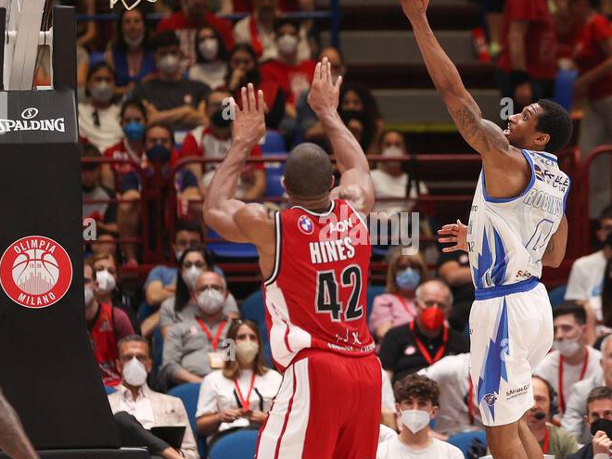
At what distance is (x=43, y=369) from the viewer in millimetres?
8161

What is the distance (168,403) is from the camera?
10.7 meters

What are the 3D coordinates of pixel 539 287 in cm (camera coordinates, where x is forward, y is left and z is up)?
(837, -114, -28)

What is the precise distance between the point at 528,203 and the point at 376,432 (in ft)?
4.43

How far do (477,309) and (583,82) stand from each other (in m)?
6.10

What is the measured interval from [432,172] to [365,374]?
6.52m

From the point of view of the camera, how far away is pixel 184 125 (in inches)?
522

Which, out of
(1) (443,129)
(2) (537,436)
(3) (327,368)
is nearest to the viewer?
(3) (327,368)

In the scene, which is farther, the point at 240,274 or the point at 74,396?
the point at 240,274

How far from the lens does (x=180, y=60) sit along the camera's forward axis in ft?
44.7

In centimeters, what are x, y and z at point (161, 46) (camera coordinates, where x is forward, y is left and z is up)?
(1355, 112, 142)

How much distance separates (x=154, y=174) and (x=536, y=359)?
4.83m

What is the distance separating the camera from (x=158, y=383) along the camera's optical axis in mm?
11388

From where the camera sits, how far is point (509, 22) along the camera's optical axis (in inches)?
575

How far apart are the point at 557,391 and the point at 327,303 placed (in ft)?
12.4

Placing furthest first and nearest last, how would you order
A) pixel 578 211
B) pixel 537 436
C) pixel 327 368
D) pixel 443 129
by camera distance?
pixel 443 129 > pixel 578 211 > pixel 537 436 > pixel 327 368

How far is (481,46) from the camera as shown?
52.1ft

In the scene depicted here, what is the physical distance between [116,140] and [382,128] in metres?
2.06

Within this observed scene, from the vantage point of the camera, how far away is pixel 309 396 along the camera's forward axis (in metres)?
7.73

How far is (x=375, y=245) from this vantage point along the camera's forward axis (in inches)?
504

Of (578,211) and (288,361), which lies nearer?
(288,361)

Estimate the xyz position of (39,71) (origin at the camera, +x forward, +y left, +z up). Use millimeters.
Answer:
(8694, 1328, 785)

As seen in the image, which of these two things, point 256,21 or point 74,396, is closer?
point 74,396
